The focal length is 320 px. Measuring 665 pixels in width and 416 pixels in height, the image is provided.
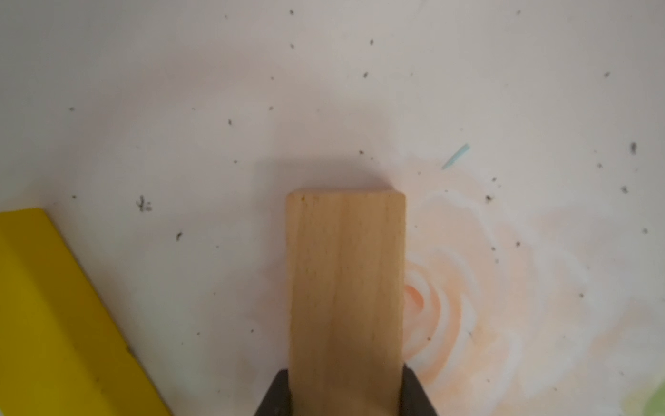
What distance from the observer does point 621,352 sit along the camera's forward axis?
0.292ft

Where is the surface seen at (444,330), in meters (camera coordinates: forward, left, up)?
(0.094, -0.034, -0.034)

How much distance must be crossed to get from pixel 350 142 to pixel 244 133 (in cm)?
3.0

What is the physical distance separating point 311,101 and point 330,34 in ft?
0.055

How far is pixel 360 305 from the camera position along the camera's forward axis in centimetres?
8.0

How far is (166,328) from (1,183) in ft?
0.208

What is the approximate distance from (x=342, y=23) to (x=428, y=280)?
0.232 feet

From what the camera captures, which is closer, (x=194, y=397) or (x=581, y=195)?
(x=581, y=195)

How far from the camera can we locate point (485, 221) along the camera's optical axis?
0.088 metres

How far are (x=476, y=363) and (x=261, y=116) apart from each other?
3.66 inches

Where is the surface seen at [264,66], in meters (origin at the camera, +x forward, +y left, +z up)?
(0.088, 0.018, 0.036)

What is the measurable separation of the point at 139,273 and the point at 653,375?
0.156m

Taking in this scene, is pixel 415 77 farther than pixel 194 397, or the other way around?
pixel 194 397

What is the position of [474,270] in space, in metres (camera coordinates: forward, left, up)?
(0.090, -0.041, -0.017)

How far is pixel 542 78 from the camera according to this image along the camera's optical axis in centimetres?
8.1

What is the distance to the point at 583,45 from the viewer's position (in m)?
0.079

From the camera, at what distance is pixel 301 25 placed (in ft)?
0.281

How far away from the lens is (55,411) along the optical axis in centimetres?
9.3

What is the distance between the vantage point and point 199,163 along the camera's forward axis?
0.094 m

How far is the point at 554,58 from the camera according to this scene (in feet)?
0.263
